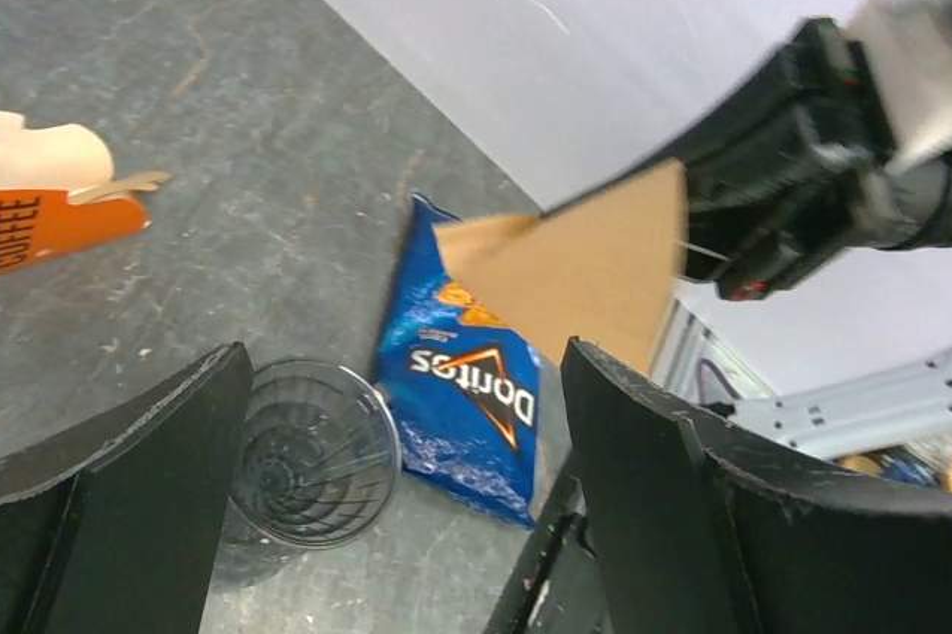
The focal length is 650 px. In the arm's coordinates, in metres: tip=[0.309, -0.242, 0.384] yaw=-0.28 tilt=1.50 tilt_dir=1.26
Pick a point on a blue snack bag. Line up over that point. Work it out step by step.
Blue snack bag: pixel (457, 366)
Where the gripper would land: (156, 600)
Gap right in the picture ~ 0.213 m
Gap up in the picture ~ 0.203 m
Picture right, in the arm's axes = (cos(yaw), sin(yaw)) = (cos(-0.28), sin(-0.28)) = (0.961, -0.276)
Picture up, in the arm's axes = (-sin(yaw), cos(yaw)) = (0.276, 0.961)
Move = gap right * picture right + gap up * picture up = 0.213 * (0.961, -0.276) + 0.203 * (0.276, 0.961) = (0.261, 0.136) m
Goal = tip + move = (0.309, -0.242) + (0.261, 0.136) = (0.570, -0.106) m
Distance to move = sqrt(0.261**2 + 0.136**2) = 0.294 m
Lined up before moving (within 0.02 m)? 0.294 >= 0.02, so no
